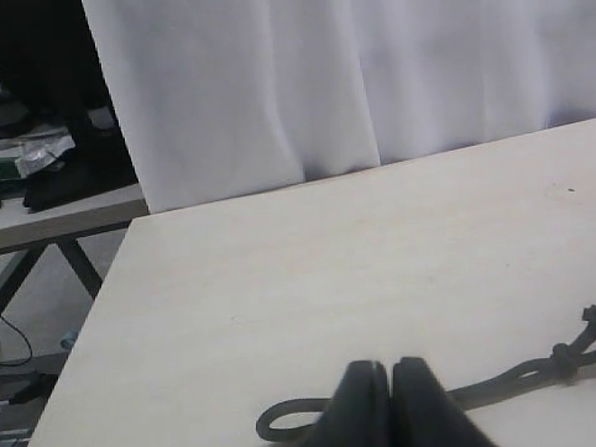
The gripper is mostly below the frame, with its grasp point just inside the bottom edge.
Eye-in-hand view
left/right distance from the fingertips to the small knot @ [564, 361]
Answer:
Right 4.3 in.
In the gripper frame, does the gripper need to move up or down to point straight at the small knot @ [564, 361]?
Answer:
Down.
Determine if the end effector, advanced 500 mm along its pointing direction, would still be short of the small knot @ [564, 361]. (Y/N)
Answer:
N.
